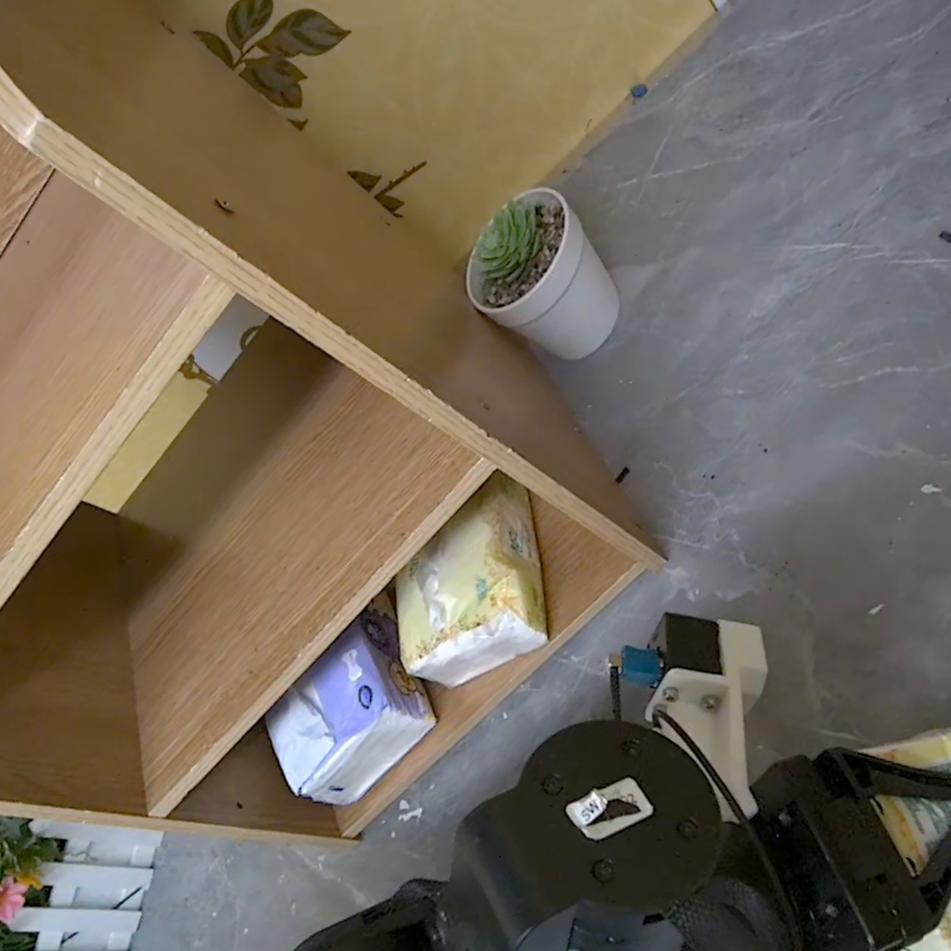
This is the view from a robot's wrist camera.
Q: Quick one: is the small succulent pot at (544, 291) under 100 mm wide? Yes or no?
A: Yes.
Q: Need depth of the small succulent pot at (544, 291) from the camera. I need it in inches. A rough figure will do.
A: 22 in.
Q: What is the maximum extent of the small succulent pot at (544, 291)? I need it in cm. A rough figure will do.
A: 11 cm.
